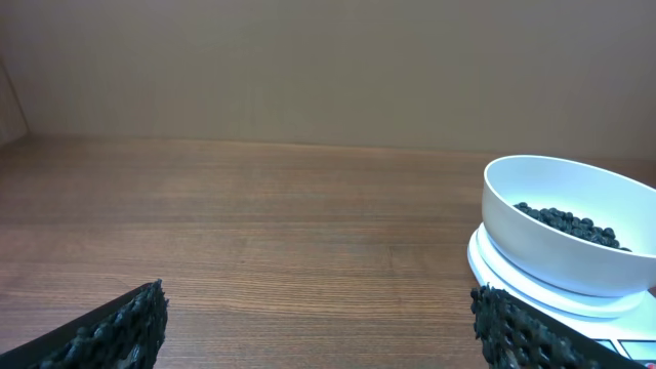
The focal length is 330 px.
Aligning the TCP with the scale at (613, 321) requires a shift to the right.
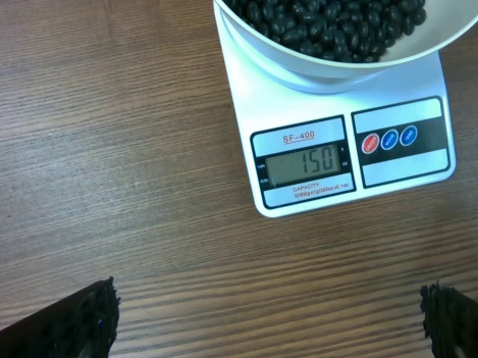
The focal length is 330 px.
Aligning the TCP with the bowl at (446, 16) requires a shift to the right.
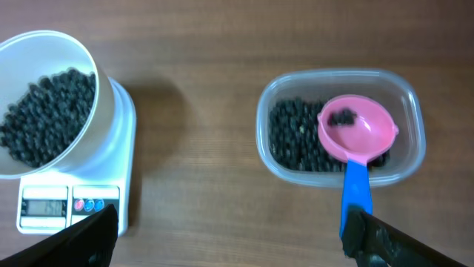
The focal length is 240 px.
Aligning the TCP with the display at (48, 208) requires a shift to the left.
